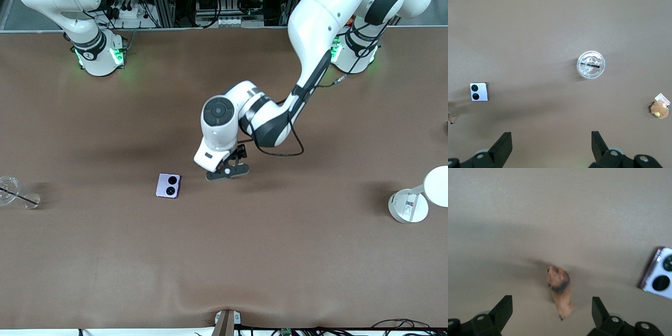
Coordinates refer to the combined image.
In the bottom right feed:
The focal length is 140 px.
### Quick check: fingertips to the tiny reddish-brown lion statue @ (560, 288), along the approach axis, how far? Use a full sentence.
Along the gripper's pointing direction, the tiny reddish-brown lion statue @ (560, 288) lies ahead of the fingertips by 0.9 in.

